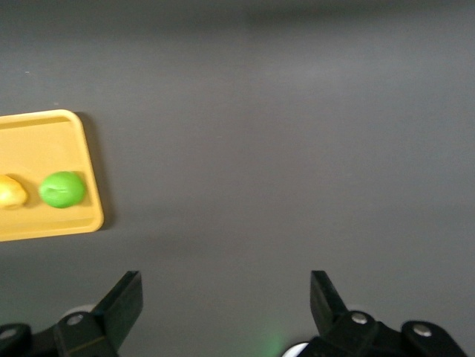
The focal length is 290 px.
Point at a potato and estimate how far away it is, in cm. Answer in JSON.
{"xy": [10, 193], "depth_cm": 57.6}
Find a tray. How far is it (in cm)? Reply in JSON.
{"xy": [44, 137], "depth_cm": 59.9}
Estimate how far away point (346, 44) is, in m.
0.565
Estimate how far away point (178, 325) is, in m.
0.709
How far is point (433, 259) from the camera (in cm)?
67.2
